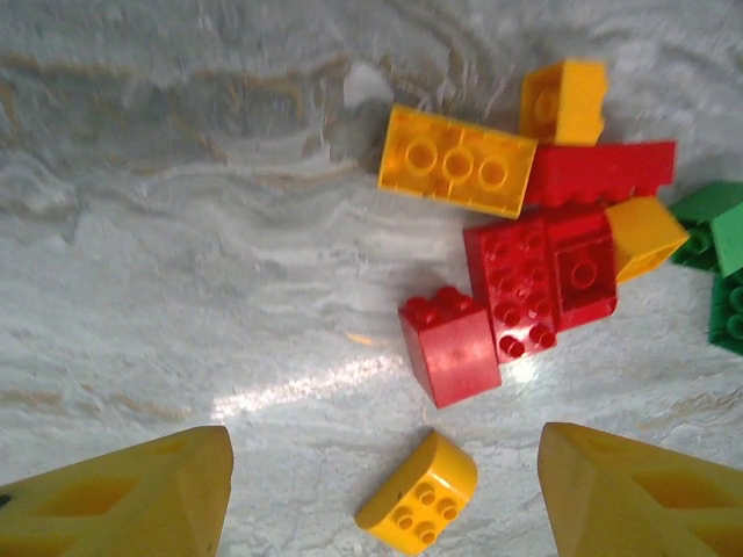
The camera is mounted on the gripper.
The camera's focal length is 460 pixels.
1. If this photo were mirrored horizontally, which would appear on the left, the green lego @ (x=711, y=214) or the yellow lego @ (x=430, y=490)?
The green lego.
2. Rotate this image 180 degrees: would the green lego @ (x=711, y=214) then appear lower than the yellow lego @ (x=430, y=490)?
Yes.
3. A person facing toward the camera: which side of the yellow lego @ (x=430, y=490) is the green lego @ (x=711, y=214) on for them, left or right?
Left.
